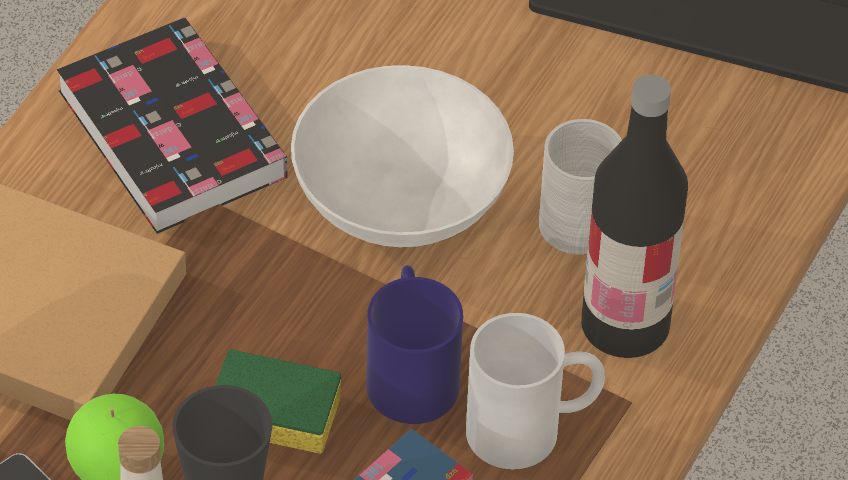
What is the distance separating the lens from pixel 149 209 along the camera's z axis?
2951mm

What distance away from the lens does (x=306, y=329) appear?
9.485ft

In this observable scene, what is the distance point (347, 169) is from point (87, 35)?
28.8cm

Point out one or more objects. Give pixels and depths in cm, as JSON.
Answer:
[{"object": "sponge", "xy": [288, 396], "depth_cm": 280.6}]

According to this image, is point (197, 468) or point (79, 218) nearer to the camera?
point (197, 468)

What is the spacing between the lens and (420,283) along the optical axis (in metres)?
2.81

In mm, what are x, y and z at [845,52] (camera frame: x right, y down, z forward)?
(382, -170, 3090)

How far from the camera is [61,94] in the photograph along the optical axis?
3.05 meters

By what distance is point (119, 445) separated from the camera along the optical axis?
244.5cm

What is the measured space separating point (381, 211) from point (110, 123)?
0.826 feet

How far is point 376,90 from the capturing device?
9.861 feet

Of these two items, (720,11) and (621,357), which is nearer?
(621,357)

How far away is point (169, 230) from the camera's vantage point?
9.704 feet

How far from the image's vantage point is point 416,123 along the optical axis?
3016 millimetres

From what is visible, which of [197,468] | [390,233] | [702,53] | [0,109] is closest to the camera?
[197,468]

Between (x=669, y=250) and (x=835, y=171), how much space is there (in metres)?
0.29

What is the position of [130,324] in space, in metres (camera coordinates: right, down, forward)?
(-0.245, 0.071, 2.850)

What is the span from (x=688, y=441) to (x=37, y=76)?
1567 mm
